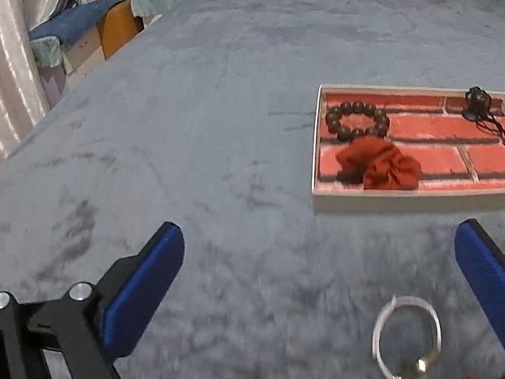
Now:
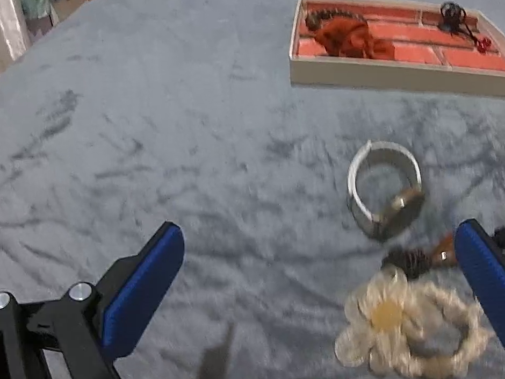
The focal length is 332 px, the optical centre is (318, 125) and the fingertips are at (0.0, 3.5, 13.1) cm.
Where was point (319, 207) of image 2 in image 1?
[344, 360]
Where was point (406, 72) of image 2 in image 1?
[432, 199]
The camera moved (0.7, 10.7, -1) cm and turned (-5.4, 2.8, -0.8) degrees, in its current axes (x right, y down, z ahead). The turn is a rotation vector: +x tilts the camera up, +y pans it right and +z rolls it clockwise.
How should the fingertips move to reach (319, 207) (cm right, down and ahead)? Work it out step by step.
Match in image 1: (344, 360)
Lens distortion: too large to triangulate
Depth ≈ 24.4 cm
Right of the camera ≈ 0.1 cm
Down from the camera ≈ 6.2 cm
Offset = (right, down, depth) - fingertips = (0.1, 6.2, 24.4) - (0.0, 3.5, 13.1) = (0.1, 2.7, 11.3) cm
Between the fingers? no
